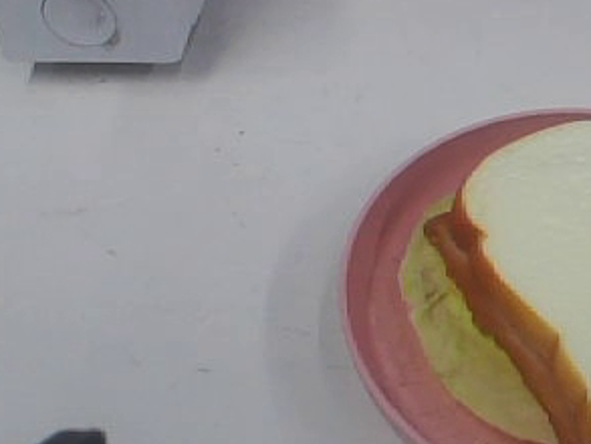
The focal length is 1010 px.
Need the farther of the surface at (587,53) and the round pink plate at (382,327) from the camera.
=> The surface at (587,53)
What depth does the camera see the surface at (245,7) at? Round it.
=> 59 cm
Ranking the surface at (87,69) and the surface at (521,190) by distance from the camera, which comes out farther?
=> The surface at (87,69)
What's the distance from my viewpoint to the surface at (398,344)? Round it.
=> 41 cm
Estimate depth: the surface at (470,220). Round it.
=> 40 cm
